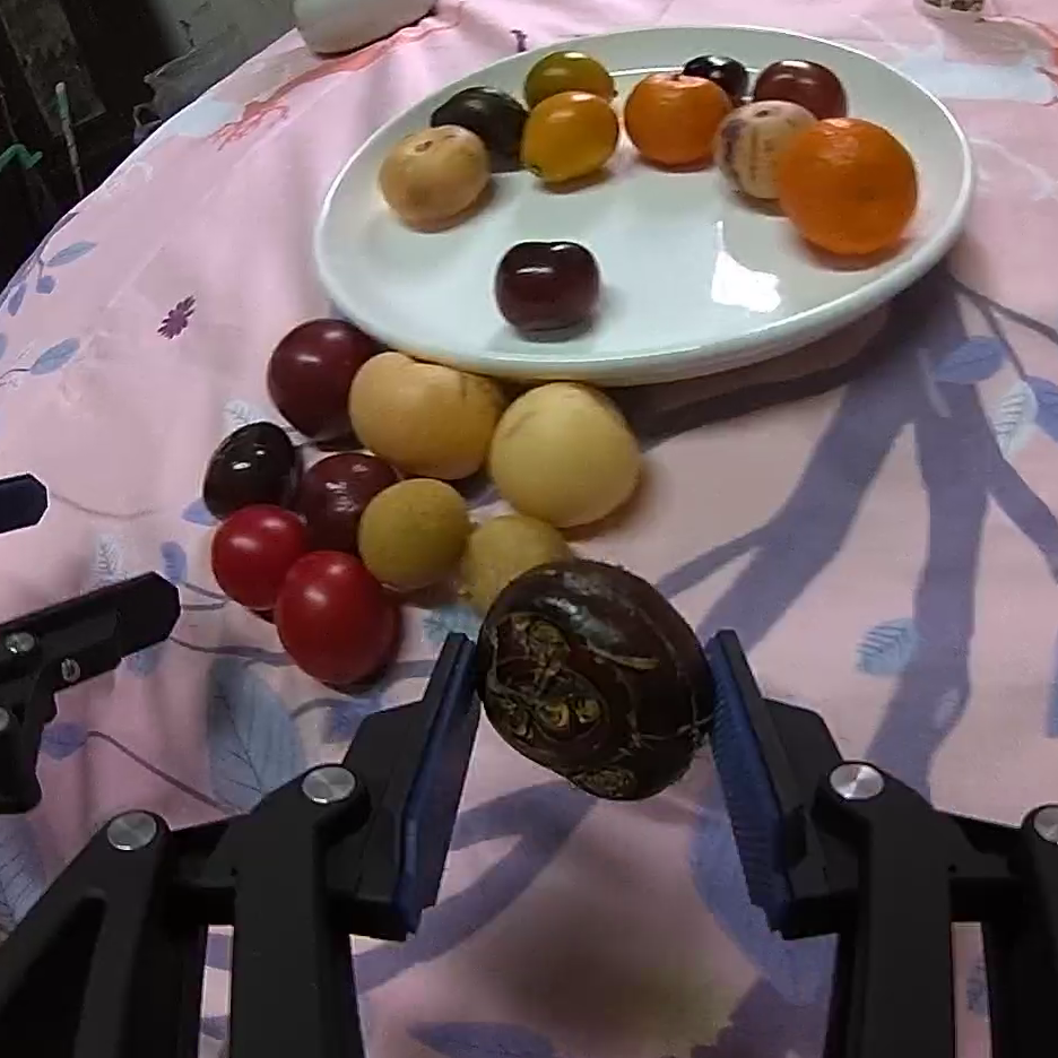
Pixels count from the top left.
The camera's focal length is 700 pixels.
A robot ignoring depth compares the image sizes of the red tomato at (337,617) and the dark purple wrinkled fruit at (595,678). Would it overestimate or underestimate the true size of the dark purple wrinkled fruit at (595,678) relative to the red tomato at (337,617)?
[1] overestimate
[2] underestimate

[1] overestimate

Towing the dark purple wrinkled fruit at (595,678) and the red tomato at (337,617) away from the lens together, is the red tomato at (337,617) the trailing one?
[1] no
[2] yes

[1] no

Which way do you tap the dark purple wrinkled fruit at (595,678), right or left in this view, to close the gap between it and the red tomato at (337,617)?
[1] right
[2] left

[2] left

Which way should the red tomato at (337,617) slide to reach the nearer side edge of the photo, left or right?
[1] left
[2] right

[1] left

